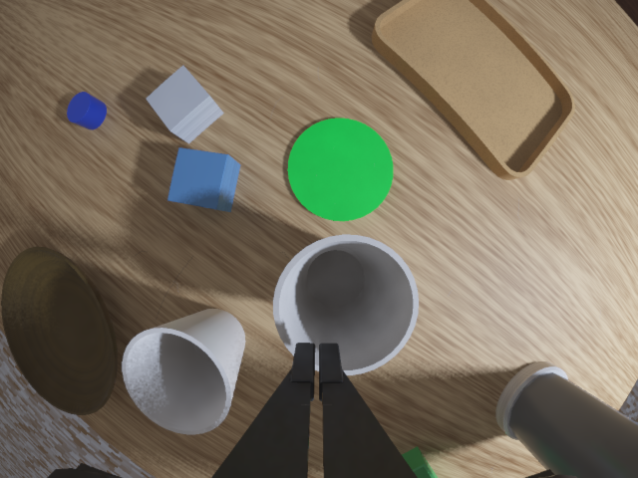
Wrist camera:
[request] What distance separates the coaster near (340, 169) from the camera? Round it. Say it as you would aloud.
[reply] Twenty-five centimetres.
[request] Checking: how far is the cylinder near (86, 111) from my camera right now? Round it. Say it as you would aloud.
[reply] Twenty-two centimetres.
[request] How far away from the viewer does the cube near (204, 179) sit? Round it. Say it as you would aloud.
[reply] Twenty-two centimetres.
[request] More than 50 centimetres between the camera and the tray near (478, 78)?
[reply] No.
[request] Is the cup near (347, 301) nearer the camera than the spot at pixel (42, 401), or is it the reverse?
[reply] The cup near (347, 301).
